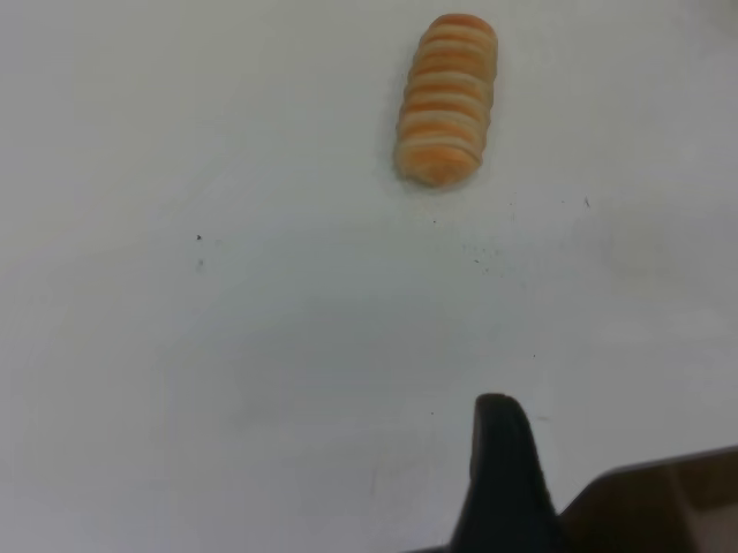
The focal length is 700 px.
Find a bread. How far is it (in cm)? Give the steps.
Pixel: (444, 114)
Edge pixels: (405, 91), (489, 108)
Span in the image = sqrt((489 - 405)**2 + (108 - 91)**2) = 86 px
True span ~ 6.2 cm
Depth = focal length * true span / span in the image = 700 * 6.2 / 86 = 50.5 cm
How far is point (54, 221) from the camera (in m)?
0.504
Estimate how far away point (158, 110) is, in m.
0.547
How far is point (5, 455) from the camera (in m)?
0.431
